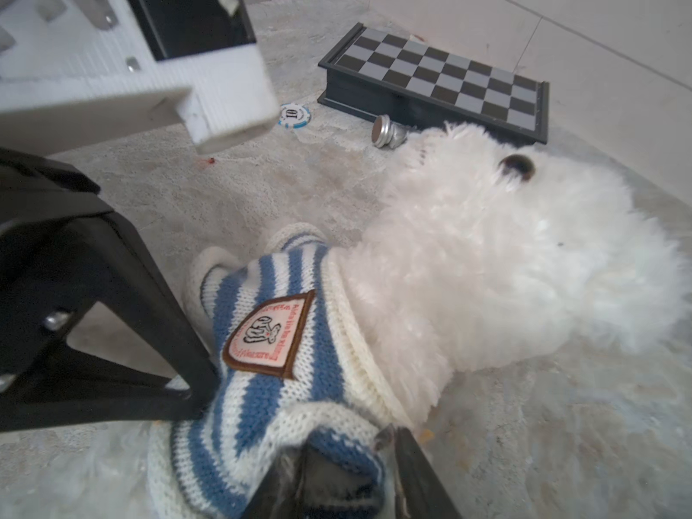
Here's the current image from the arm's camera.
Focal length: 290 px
Query: Where in the image can you see the badge?
Result: 269,334
Query: At which pixel can you see a blue-and-white striped shirt, and how far away, in inches?
Result: 267,390, 3.6 inches
Query: the spot at 15,28 further than 1 inch from cam
Result: Yes.
